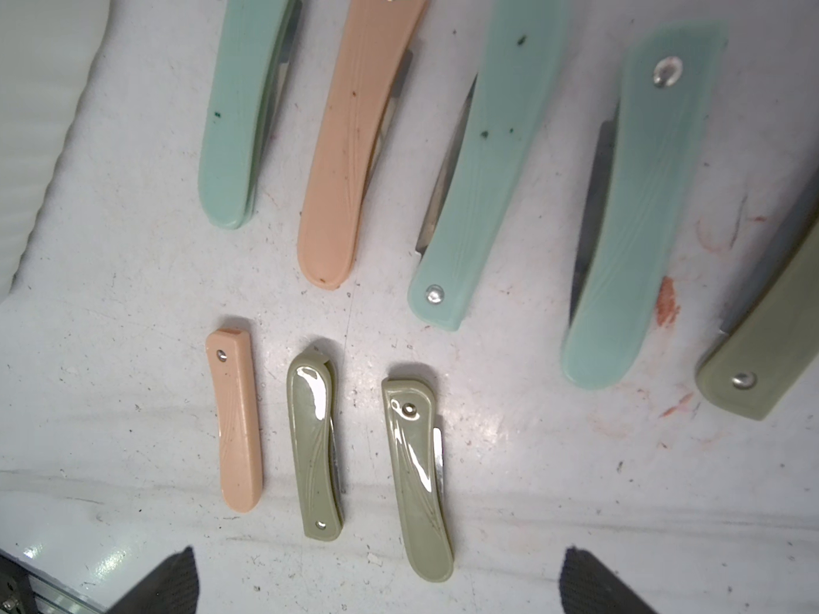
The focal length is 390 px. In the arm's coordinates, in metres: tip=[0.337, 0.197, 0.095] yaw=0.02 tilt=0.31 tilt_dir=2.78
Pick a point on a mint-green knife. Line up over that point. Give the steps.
Mint-green knife: pixel (260, 23)
Spot straight below the gripper: (429, 423)
Error right in the picture ≈ -0.059 m
Error up in the picture ≈ 0.129 m
Picture right, in the arm's axes = (cos(yaw), sin(yaw)) = (cos(0.02), sin(0.02)) = (1.000, 0.020)
Picture up, in the arm's axes = (-sin(yaw), cos(yaw)) = (-0.020, 1.000)
Move = error right * picture right + error up * picture up = -0.059 * (1.000, 0.020) + 0.129 * (-0.020, 1.000) = (-0.062, 0.128) m
New position = tip + move = (0.337, 0.197) + (-0.062, 0.128) = (0.275, 0.325) m
Length of the move = sqrt((-0.062)^2 + 0.128^2) = 0.142 m
Already lined up (within 0.02 m)? 0.142 >= 0.02, so no
